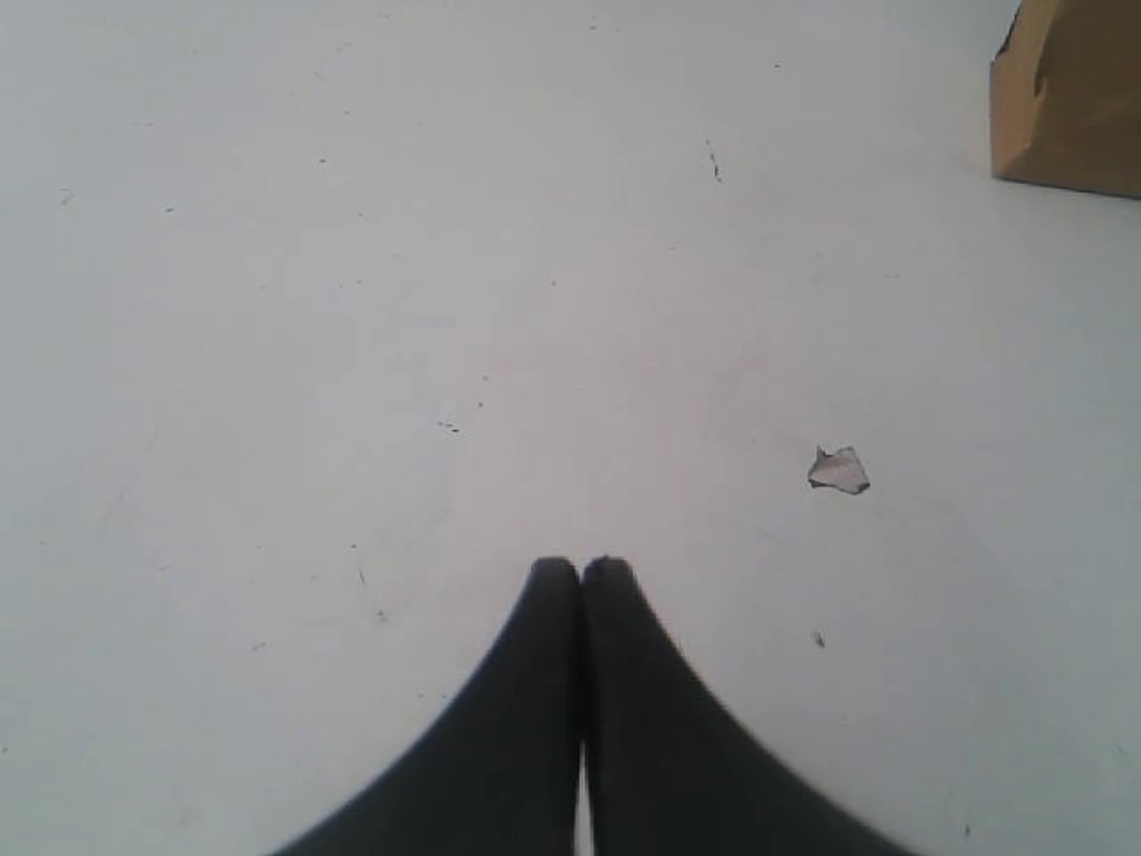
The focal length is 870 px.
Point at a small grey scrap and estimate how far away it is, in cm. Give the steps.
Position in the image: (838, 468)
Endpoints: (813, 463), (865, 473)
Size in pixels = √((865 − 813)² + (473 − 463)²) = 53 px
Real size ≈ 1.8 cm
Depth = focal length × real size ÷ size in pixels = 870 × 1.8 ÷ 53 = 29.5 cm
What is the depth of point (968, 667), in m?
0.26
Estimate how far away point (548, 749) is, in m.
0.07
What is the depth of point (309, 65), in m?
0.57
